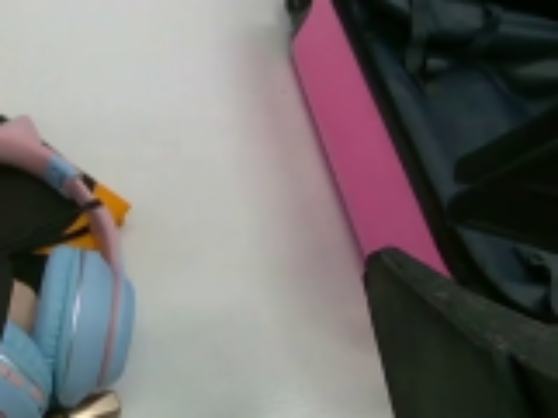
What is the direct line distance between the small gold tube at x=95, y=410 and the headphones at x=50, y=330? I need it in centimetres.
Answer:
My estimate is 6.7 cm.
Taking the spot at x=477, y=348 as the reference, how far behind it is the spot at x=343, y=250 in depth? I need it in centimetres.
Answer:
The spot at x=343, y=250 is farther by 47.4 cm.
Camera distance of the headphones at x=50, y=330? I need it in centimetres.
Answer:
Approximately 33.5 cm.
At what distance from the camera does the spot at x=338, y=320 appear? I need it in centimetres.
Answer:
I'd say 52.3 cm.
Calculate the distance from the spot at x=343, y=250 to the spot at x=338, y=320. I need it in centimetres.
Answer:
Best guess: 6.9 cm.
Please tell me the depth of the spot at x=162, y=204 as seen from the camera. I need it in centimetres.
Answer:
I'd say 50.3 cm.
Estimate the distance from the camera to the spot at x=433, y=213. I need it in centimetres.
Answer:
Roughly 47.7 cm from the viewpoint.
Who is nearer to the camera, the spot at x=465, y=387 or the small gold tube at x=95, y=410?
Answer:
The spot at x=465, y=387 is closest.
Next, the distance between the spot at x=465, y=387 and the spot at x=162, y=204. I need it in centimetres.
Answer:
Around 42.3 cm, point to point.
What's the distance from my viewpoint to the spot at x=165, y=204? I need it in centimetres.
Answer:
Its depth is about 50.4 cm.
